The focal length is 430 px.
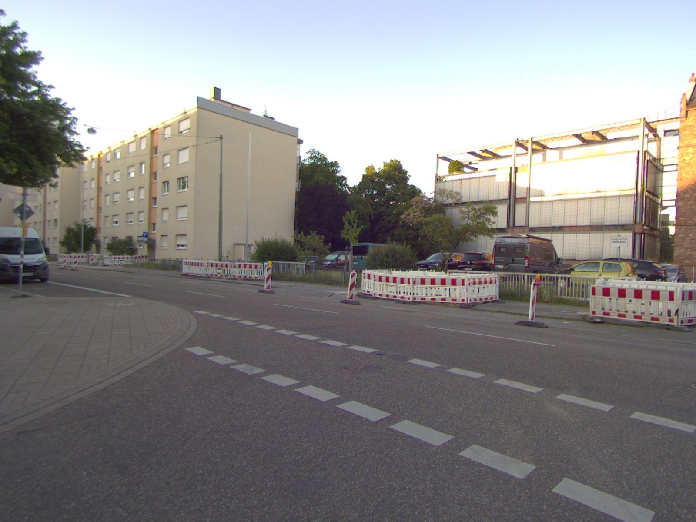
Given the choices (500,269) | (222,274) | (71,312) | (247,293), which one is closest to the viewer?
(71,312)

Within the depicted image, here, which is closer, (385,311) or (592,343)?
(592,343)

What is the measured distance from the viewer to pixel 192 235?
40.8 metres

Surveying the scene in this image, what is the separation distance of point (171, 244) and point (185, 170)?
24.7 ft

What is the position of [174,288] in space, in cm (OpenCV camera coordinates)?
(-686, 103, 1681)

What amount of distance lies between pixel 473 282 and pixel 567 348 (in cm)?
923

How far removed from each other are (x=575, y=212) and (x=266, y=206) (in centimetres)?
3591

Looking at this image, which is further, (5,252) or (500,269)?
(500,269)

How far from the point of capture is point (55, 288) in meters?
14.9

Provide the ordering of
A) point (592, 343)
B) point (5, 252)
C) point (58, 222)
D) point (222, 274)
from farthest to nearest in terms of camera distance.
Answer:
point (58, 222), point (222, 274), point (5, 252), point (592, 343)

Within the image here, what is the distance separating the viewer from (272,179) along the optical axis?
156 ft

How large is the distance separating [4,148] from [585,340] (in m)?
20.3

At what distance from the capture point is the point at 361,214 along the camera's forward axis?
5667cm

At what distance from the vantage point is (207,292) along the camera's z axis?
51.8ft

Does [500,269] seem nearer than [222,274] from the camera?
Yes

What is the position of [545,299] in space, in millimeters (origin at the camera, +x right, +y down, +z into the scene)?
(7531, 1426, 16466)

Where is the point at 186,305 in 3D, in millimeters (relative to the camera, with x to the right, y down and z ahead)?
(-4144, 1103, 10916)

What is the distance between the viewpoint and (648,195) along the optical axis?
4952 centimetres

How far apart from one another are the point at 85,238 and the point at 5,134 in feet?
139

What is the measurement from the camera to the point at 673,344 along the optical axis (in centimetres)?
862

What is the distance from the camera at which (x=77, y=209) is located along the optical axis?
66003mm

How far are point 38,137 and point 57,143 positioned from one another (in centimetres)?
186

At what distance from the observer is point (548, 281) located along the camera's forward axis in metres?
17.8
